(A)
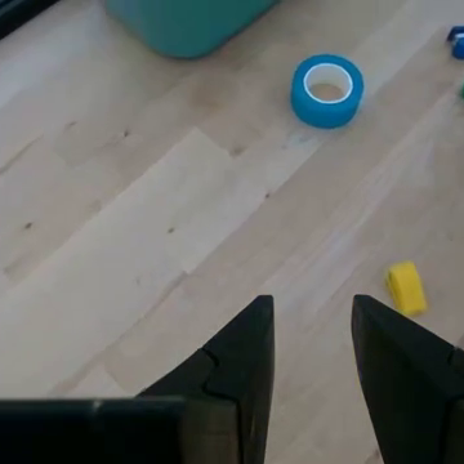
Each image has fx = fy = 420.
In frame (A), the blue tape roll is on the right.
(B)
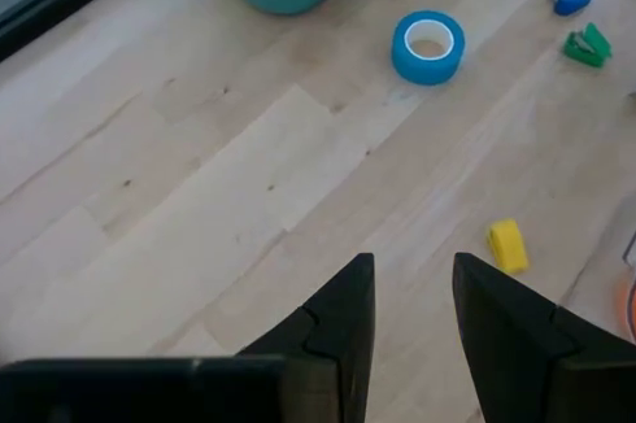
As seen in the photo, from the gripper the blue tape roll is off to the right.
